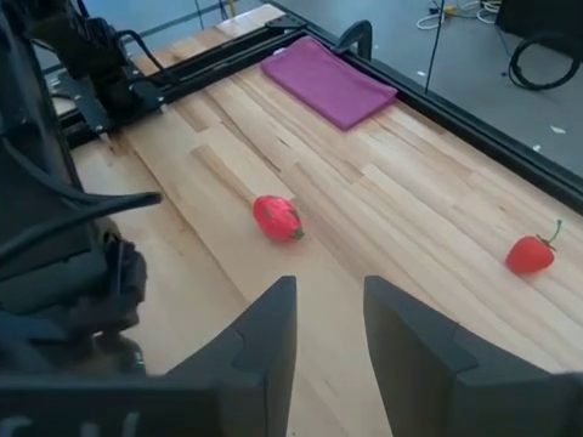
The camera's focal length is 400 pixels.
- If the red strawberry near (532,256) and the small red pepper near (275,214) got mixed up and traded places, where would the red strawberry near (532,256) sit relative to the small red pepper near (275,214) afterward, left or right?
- left
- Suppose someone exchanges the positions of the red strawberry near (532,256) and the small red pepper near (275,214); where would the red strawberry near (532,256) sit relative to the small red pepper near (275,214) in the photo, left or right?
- left
